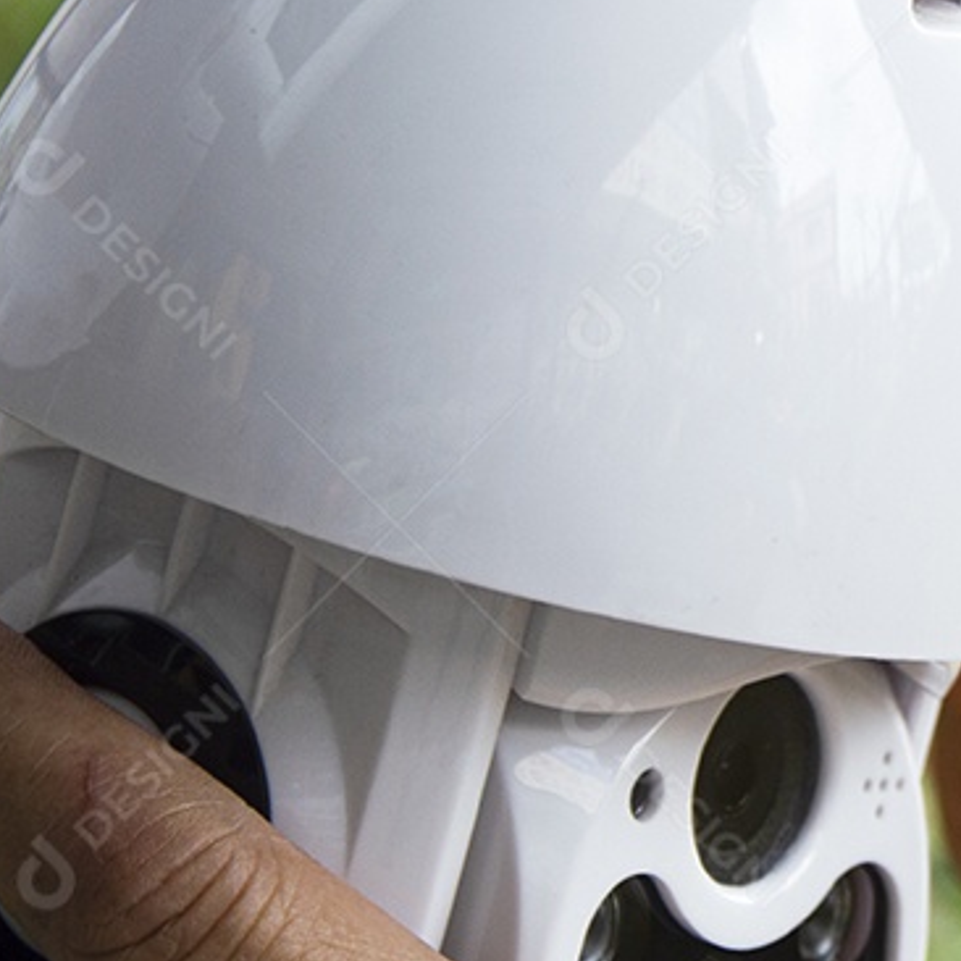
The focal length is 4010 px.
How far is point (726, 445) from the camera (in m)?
0.343
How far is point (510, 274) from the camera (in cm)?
34.0
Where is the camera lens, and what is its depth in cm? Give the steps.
Pixel: (754, 781)
Endpoints: (726, 883), (786, 676)
Span in pixels = sqrt((786 - 726)^2 + (883 - 676)^2) = 216 px
Real span ≈ 2.0 cm
Distance = focal length * real span / span in pixels = 4010 * 2.0 / 216 = 37.1 cm
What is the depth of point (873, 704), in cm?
38.3
